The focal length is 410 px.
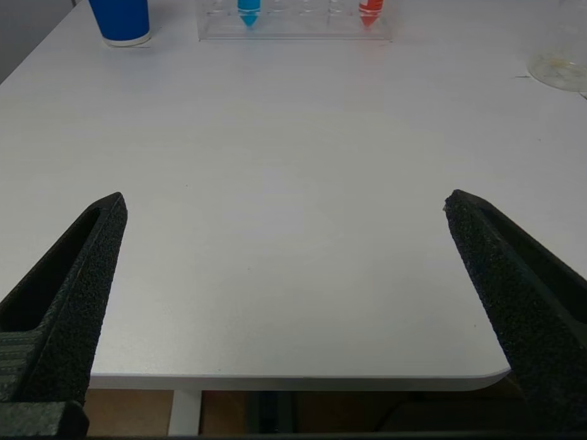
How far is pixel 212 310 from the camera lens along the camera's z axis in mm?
236

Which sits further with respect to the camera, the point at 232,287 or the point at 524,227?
the point at 524,227

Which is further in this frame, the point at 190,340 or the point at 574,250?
the point at 574,250

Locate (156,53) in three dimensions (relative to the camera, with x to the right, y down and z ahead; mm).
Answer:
(-163, -197, 466)

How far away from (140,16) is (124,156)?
0.228 meters

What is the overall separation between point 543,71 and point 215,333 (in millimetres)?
450

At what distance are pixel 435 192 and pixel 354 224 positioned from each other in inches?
2.92

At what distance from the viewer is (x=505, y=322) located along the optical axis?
0.095 metres

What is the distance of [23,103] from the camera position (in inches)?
14.94

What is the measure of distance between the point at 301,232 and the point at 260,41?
0.315 m

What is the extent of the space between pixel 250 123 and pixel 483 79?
262 millimetres

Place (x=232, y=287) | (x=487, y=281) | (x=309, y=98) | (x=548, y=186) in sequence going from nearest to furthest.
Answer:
1. (x=487, y=281)
2. (x=232, y=287)
3. (x=548, y=186)
4. (x=309, y=98)

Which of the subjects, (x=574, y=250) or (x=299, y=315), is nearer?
(x=299, y=315)

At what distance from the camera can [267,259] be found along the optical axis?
0.265 m

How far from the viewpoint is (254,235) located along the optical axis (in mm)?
278

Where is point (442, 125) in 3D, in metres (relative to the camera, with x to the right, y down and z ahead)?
(0.135, -0.086, 0.382)

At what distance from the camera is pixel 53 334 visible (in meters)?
0.071

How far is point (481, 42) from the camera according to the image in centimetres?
51.9

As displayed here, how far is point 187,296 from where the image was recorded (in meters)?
0.241

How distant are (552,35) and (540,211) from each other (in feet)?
1.010

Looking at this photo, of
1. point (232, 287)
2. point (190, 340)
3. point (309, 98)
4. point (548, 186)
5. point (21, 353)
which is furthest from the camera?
point (309, 98)

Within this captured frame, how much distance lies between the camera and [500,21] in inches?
22.48

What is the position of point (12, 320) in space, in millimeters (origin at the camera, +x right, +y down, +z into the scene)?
(-53, 19, 72)
